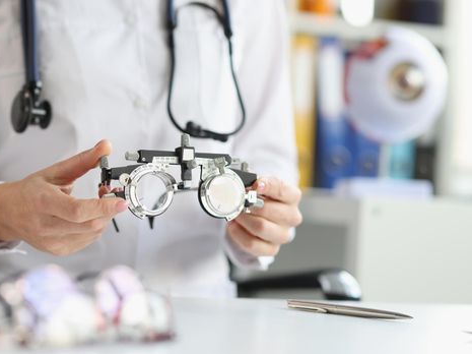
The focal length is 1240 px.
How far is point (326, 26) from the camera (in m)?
2.35
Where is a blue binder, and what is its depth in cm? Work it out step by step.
Pixel: (331, 116)
Endpoints: (330, 38), (332, 187)
Apparent size = √((332 - 330)² + (187 - 38)²) = 149 px
Actual size ≈ 27.9 cm
Depth = focal length · actual size / apparent size = 1240 · 27.9 / 149 = 232.2 cm
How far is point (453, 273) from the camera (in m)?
2.05
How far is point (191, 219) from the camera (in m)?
1.60
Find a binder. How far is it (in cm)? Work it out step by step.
Pixel: (304, 104)
Endpoints: (304, 35), (306, 187)
Apparent size = √((306 - 304)² + (187 - 35)²) = 152 px
Actual size ≈ 28.4 cm
Depth = focal length · actual size / apparent size = 1240 · 28.4 / 152 = 231.7 cm
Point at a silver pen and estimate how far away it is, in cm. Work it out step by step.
Pixel: (344, 310)
Endpoints: (287, 303), (412, 317)
Apparent size = √((412 - 287)² + (317 - 303)²) = 126 px
Actual size ≈ 13.5 cm
Depth = focal length · actual size / apparent size = 1240 · 13.5 / 126 = 132.9 cm
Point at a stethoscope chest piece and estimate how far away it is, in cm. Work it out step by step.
Pixel: (29, 110)
Endpoints: (23, 131), (35, 85)
Apparent size = √((35 - 23)² + (131 - 85)²) = 48 px
Actual size ≈ 5.7 cm
Depth = focal length · actual size / apparent size = 1240 · 5.7 / 48 = 147.2 cm
